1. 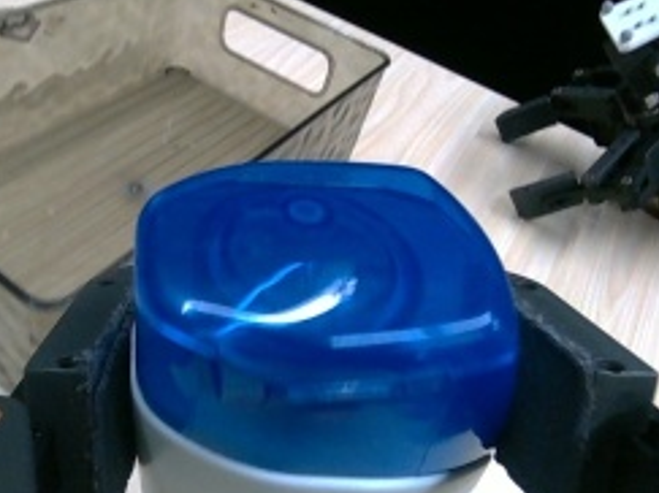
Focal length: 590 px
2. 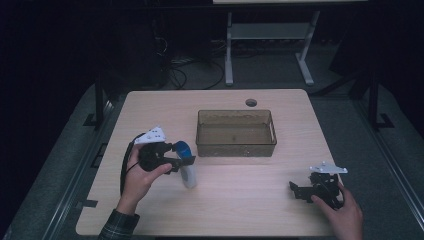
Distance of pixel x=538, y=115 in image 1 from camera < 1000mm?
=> yes
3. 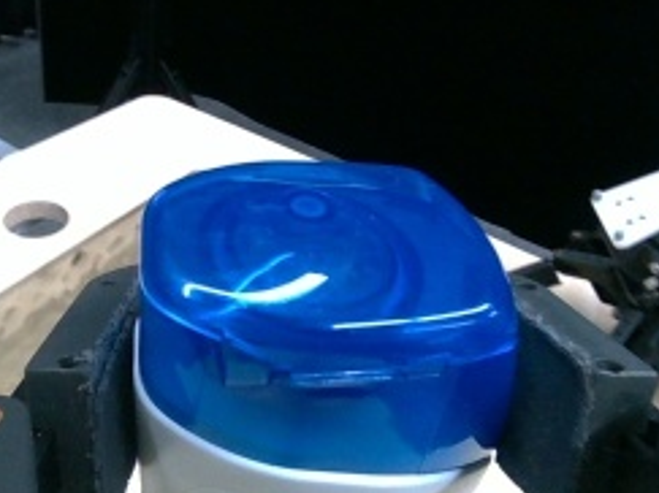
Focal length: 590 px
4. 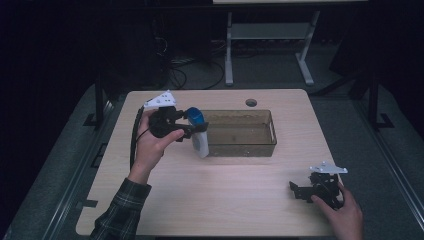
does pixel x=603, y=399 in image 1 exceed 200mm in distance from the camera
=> no
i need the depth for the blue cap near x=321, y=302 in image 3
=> That's 71mm.
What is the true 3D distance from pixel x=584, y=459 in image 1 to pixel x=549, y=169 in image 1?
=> It's about 434mm.
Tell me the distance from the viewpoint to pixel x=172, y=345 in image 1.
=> About 67mm.
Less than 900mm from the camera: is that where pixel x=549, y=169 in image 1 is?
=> yes
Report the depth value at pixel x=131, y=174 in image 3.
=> 511mm or so.
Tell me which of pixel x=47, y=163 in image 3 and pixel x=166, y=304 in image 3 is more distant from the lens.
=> I'd go with pixel x=47, y=163 in image 3.
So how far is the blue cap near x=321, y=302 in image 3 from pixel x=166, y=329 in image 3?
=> Somewhere around 19mm.
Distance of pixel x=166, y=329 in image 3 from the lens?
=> Approximately 68mm.
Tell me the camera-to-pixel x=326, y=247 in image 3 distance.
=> It's 79mm away.
